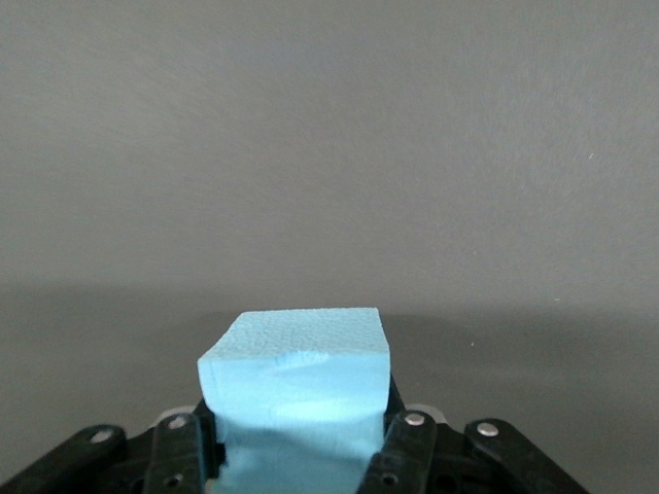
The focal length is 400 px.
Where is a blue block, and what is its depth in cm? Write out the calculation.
Pixel: (293, 381)
Endpoints: (208, 404), (386, 400)
Span in pixels = √((386 - 208)² + (404 - 400)²) = 178 px
Real span ≈ 5.3 cm
Distance = focal length · real span / span in pixels = 400 · 5.3 / 178 = 11.9 cm
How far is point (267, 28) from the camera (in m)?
0.198
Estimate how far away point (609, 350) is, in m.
0.213
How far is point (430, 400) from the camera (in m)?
0.216
